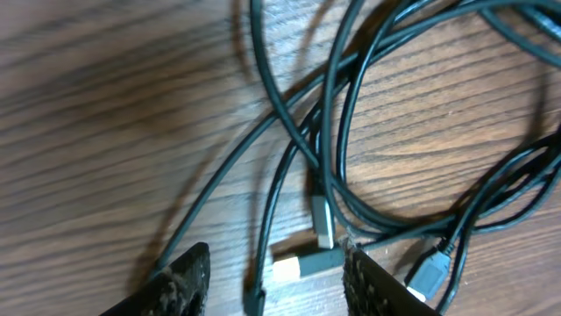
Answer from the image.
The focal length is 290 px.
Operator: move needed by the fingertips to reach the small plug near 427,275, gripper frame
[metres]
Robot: right 0.089 / down 0.067 / forward 0.052
